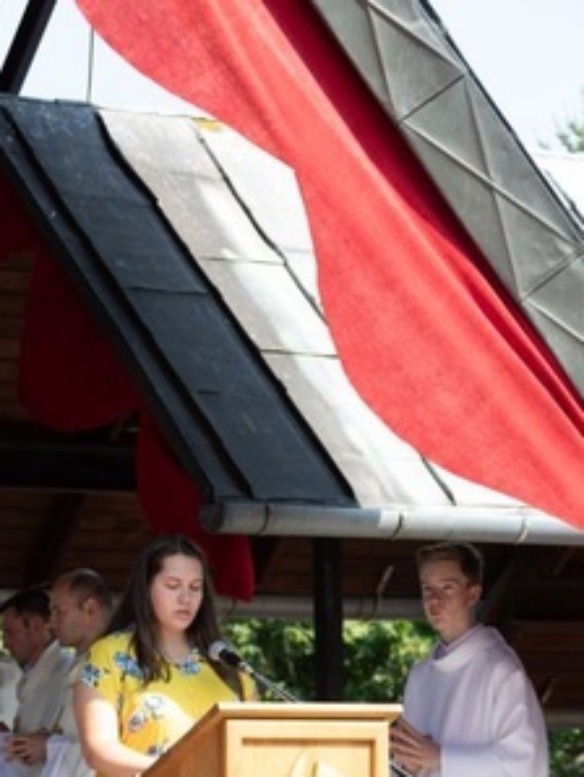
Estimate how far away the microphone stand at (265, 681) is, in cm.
869.3
